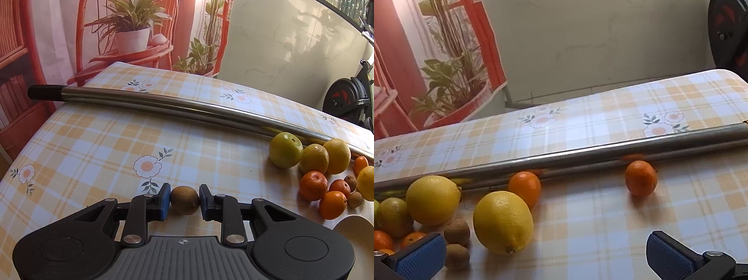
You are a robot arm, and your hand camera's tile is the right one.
Q1. Please work out how wide the big lemon located at (503, 223) is.
Options: 5.5 centimetres | 2.6 centimetres | 3.8 centimetres
A1. 5.5 centimetres

Q2. In this picture, how far from the camera is the long metal pole located at (519, 164)?
Options: 34.7 centimetres | 17.0 centimetres | 8.3 centimetres
A2. 34.7 centimetres

Q3. Depth reading at the big lemon located at (503, 223)?
Options: 26.4 centimetres | 124.6 centimetres | 57.4 centimetres | 270.4 centimetres
A3. 26.4 centimetres

